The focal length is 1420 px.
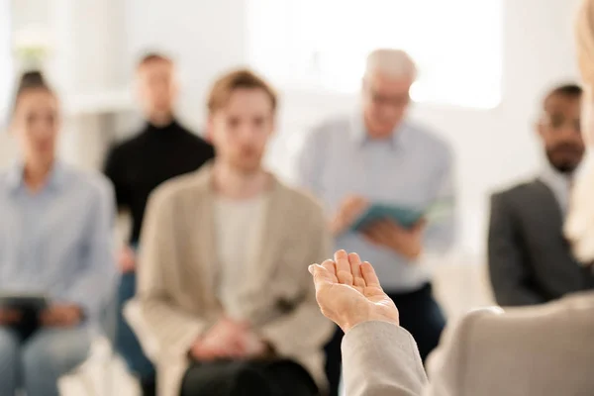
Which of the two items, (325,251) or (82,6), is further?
(82,6)

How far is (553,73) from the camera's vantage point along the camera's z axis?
216 inches

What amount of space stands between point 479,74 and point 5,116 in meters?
2.00

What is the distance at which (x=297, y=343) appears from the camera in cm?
316

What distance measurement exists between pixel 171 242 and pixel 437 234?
2.89 ft

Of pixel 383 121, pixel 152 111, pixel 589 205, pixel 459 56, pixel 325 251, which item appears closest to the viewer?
pixel 589 205

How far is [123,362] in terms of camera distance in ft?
14.6

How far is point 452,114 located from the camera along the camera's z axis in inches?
233

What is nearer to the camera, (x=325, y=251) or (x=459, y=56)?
(x=325, y=251)

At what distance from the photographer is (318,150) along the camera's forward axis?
12.8 ft

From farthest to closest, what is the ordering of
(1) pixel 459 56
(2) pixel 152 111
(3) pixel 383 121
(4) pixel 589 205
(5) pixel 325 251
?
(1) pixel 459 56 → (2) pixel 152 111 → (3) pixel 383 121 → (5) pixel 325 251 → (4) pixel 589 205

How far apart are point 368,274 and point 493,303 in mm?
2541

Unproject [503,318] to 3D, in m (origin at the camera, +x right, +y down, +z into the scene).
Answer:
(0.16, 0.09, 1.12)

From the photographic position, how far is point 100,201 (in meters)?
3.89

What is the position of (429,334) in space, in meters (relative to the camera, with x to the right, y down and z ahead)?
(0.31, 0.32, 3.37)

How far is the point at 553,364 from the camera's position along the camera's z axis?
1075 millimetres

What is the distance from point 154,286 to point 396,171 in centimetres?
91

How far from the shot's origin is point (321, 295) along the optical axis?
143 centimetres

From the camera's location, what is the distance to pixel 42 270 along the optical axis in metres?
3.78

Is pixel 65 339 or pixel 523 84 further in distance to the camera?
pixel 523 84

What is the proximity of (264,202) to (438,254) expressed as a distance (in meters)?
0.73

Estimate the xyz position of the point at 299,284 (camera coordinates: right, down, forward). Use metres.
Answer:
(0.01, 0.20, 3.28)

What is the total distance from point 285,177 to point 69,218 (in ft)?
8.89
